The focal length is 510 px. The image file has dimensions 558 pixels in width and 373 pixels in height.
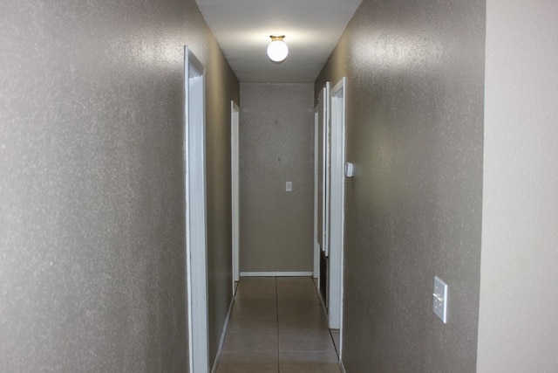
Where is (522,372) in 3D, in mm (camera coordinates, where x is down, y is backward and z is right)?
(474, -1302, 622)

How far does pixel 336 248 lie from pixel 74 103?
3498 millimetres

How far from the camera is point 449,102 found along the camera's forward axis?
1.45 metres

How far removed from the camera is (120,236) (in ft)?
4.81

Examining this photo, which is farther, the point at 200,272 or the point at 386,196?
the point at 200,272

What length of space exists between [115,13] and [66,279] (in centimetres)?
75

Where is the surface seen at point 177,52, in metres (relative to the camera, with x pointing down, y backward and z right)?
(-0.61, -2.32, -0.46)

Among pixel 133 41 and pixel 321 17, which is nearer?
pixel 133 41

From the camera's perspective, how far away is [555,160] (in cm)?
126

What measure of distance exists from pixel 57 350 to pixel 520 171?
113 centimetres

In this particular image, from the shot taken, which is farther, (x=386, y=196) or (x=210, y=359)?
(x=210, y=359)

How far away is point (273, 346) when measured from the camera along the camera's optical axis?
13.5ft

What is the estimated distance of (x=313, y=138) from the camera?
6215mm

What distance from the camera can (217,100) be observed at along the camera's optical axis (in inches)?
153

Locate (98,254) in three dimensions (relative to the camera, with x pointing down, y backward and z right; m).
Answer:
(0.17, -1.28, -0.45)

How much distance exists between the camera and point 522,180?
125 cm

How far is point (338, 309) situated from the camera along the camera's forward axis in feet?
14.8

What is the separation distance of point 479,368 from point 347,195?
7.16ft

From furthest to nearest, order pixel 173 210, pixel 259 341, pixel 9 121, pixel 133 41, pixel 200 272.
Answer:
pixel 259 341 → pixel 200 272 → pixel 173 210 → pixel 133 41 → pixel 9 121

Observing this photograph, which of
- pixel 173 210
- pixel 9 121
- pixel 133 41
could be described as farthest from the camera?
pixel 173 210

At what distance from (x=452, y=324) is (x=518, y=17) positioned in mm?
820

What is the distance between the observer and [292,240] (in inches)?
250

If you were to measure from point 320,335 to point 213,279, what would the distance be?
1.29 m
